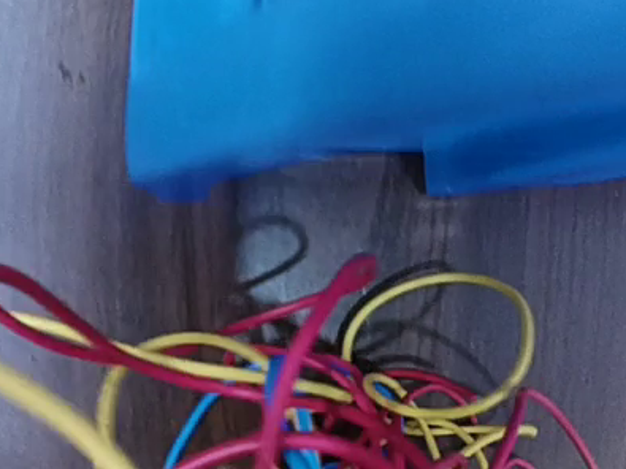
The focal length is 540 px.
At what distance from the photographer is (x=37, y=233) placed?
4.30 inches

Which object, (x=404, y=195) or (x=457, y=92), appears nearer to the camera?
(x=457, y=92)

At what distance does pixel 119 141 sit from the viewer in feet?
0.37

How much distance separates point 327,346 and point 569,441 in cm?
7.9

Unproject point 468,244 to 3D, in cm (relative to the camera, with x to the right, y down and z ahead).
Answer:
(3.8, 0.3, 12.9)

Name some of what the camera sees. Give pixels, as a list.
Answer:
- tangled cables (366, 433)

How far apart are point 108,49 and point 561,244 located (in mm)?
124

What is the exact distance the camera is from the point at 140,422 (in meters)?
0.11

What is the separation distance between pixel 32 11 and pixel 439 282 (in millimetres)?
118

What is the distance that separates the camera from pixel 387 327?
124mm

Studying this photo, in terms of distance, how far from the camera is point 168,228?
0.12 m

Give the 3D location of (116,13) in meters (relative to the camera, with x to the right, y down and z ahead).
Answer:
(-0.047, -0.051, 0.113)

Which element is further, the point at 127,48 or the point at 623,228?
the point at 623,228

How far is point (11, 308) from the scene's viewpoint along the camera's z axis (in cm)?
10.8

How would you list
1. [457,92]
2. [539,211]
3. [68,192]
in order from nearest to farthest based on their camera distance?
[457,92] → [68,192] → [539,211]

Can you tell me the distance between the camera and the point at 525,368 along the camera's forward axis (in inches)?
5.16

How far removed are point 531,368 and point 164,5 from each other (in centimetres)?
12.2

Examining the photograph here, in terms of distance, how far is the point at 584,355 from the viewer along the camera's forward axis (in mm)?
136
